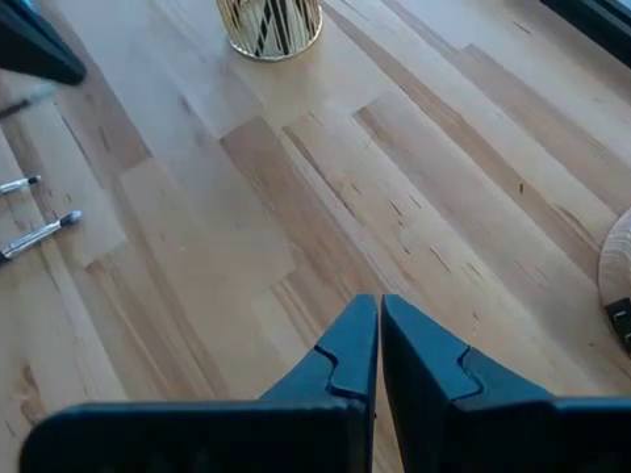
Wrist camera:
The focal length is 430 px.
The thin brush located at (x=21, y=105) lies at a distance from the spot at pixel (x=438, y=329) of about 397 millimeters.
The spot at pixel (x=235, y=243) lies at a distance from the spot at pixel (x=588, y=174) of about 239 millimeters.
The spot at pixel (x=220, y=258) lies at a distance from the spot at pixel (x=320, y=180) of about 85 millimeters.
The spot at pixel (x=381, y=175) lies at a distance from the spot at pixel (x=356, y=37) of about 128 millimeters.
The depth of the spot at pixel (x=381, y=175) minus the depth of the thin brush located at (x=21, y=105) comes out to -65 millimeters.
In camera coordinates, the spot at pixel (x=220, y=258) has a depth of 284 millimeters.
